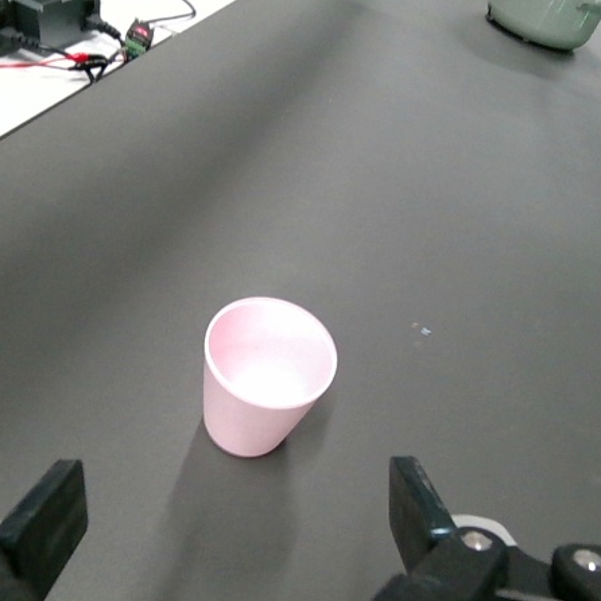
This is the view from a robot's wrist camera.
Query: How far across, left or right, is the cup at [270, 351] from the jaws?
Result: right by 0.009 m
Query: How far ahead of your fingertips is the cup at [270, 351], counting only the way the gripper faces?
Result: 0.179 m
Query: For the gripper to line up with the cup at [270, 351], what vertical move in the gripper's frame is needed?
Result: up by 0.010 m
